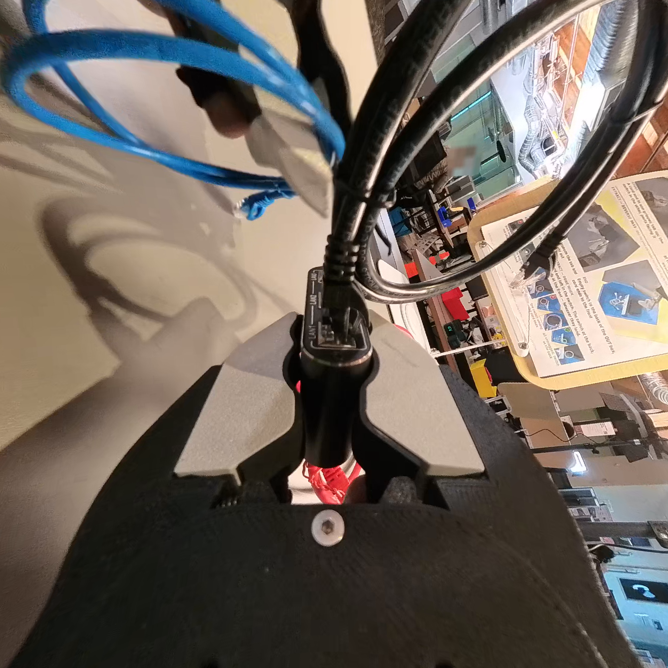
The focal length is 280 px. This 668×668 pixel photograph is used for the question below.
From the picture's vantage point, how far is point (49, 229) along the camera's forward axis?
129 mm

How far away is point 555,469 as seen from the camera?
1.764 metres

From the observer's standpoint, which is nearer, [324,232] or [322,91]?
[322,91]

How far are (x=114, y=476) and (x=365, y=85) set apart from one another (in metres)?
0.183

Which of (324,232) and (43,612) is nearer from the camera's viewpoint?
(43,612)

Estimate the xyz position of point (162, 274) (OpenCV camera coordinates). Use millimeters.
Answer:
(-102, -35, 166)

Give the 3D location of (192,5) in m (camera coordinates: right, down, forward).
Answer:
(-0.041, -0.096, 0.082)

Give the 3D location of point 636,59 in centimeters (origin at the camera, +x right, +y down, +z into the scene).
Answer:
(8.0, -7.3, 7.4)

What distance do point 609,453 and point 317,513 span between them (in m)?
1.850

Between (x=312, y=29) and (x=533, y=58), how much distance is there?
769.2 cm

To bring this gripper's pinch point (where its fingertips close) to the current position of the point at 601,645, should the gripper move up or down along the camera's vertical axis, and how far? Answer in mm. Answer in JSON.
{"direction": "down", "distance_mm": 54}

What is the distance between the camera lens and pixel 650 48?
7.0 centimetres

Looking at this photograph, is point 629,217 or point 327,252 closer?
point 327,252

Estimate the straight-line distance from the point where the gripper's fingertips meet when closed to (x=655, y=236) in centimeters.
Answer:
58.9

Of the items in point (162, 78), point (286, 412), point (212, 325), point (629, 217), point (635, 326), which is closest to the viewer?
point (286, 412)

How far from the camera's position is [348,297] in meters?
0.098

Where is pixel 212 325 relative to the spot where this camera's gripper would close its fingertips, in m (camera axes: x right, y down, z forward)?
(-0.078, 0.003, 0.038)

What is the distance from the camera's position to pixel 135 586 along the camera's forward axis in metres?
0.043

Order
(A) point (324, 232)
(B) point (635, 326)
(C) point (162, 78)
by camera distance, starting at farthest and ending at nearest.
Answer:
1. (B) point (635, 326)
2. (A) point (324, 232)
3. (C) point (162, 78)

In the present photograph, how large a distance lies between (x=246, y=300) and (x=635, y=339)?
54.4cm

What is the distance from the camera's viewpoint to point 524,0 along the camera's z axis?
4.433 m

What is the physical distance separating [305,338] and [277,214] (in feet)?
0.789

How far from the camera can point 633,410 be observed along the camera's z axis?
1.212m

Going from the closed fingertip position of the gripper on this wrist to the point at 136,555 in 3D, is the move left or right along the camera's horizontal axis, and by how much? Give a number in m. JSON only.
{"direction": "left", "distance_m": 0.034}

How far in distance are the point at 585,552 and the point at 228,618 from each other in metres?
0.061

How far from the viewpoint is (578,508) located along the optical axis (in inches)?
113.37

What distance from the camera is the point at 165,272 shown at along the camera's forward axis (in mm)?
168
